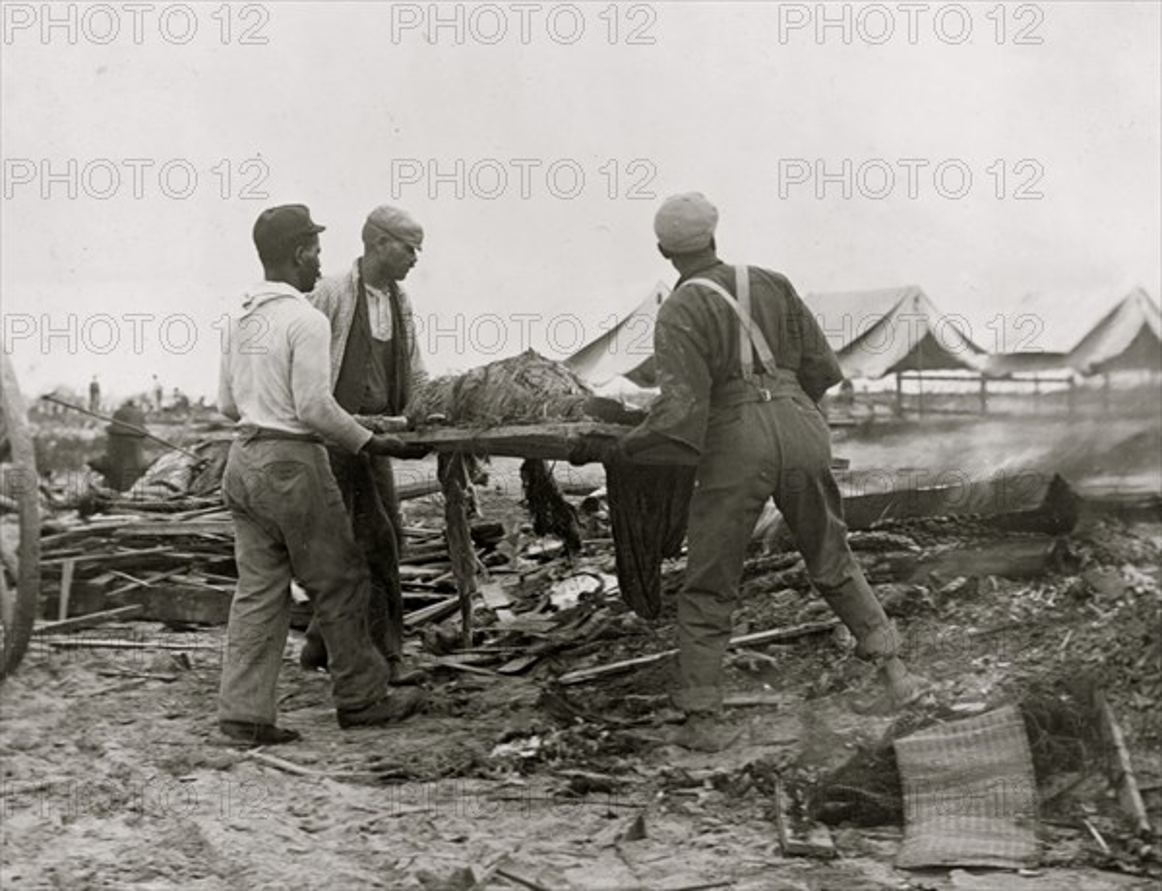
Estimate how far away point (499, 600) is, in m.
7.742
